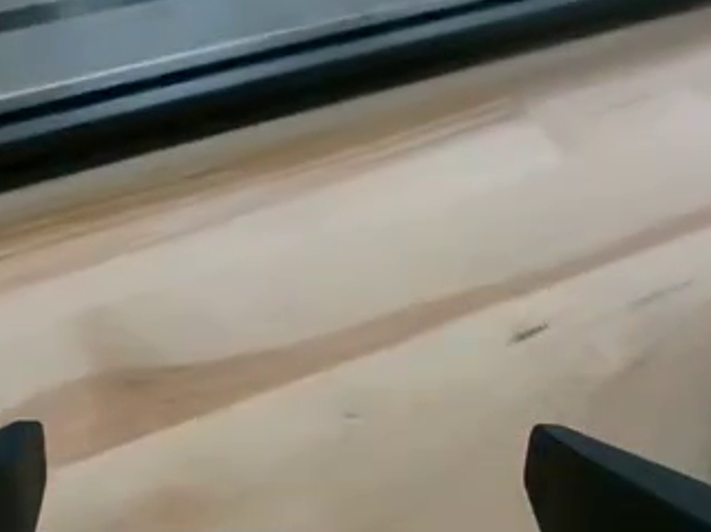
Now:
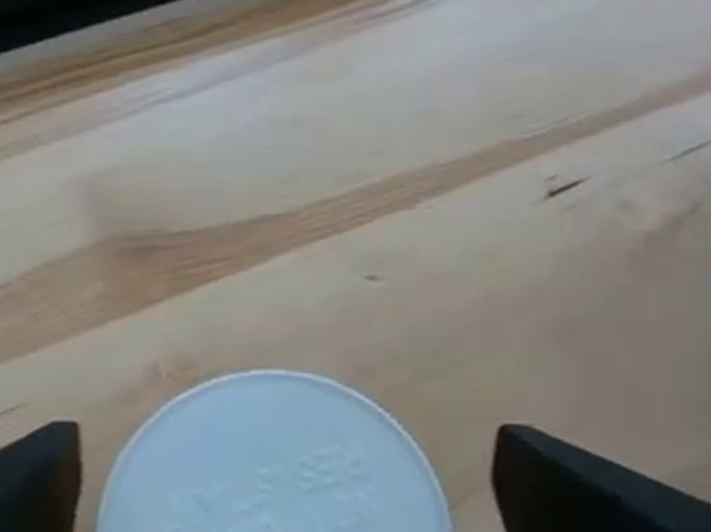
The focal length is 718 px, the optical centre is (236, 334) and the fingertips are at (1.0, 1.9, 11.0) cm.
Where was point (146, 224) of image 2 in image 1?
[142, 356]
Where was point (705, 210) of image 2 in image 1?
[660, 357]
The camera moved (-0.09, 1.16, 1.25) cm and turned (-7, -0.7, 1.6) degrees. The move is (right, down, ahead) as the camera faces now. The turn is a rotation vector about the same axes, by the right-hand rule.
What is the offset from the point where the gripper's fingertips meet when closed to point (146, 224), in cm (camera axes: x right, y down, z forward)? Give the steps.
Match in image 1: (142, 356)
Lens distortion: small
Without the rotation = (142, 356) rotated by (7, 0.7, -1.6) degrees = (150, 271)
Shift in y = 271 - 224 = 47 px
Pixels from centre = 271 - 334 = -63 px
Depth = (focal length · move down - pixels from centre · move ahead) / shift = (718 · 1.16 - (-63) · 1.25) / 47 = (832.88 - (-78.75)) / 47 = 911.63 / 47 = 19.4 cm
Right of the camera = (x - centre x) · depth / focal length = (146 - 236) · 19.4 / 718 = -2.4 cm
Down from the camera = (y - centre y) · depth / focal length = (224 - 334) · 19.4 / 718 = -3.0 cm
From the fingertips = (right, down, depth) - fingertips = (-2.4, -3.0, 19.4) - (1.0, 1.9, 11.0) = (-3.4, -4.9, 8.4) cm
If I closed now, would that point be between the fingertips? no
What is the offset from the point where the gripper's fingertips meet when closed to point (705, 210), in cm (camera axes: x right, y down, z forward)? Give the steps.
Match in image 1: (660, 357)
Lens distortion: small
Without the rotation = (660, 357) rotated by (7, 0.7, -1.6) degrees = (673, 257)
Shift in y = 257 - 210 = 47 px
Pixels from centre = 257 - 334 = -77 px
Depth = (focal length · move down - pixels from centre · move ahead) / shift = (718 · 1.16 - (-77) · 1.25) / 47 = (832.88 - (-96.25)) / 47 = 929.13 / 47 = 19.8 cm
Right of the camera ≈ 13.1 cm
Down from the camera ≈ -3.5 cm
From the fingertips = (right, down, depth) - fingertips = (13.1, -3.5, 19.8) - (1.0, 1.9, 11.0) = (12.1, -5.4, 8.8) cm
If I closed now, would that point be between the fingertips? no
